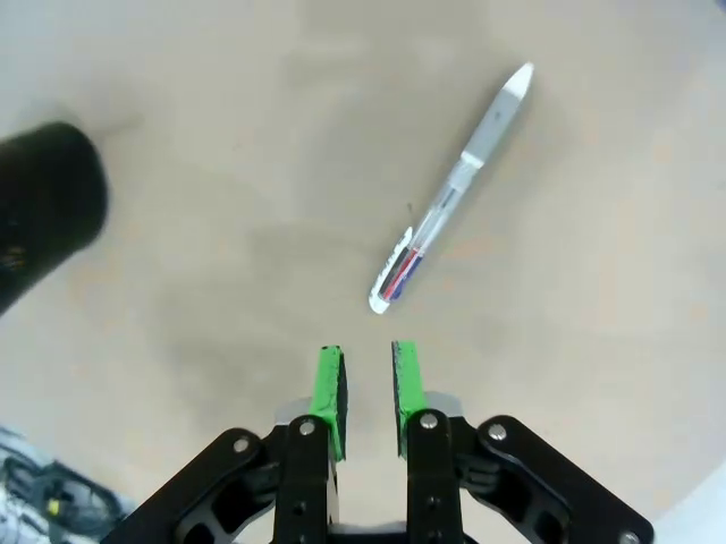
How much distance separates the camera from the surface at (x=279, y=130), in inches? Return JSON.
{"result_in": 7.0}

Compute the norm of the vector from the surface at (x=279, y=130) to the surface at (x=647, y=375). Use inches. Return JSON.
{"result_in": 11.2}

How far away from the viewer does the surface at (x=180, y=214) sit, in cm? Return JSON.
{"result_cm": 19.8}

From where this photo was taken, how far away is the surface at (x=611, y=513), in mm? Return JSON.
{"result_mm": 63}

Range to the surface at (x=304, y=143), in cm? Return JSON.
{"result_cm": 18.1}

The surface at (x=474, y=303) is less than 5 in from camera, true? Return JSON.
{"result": false}

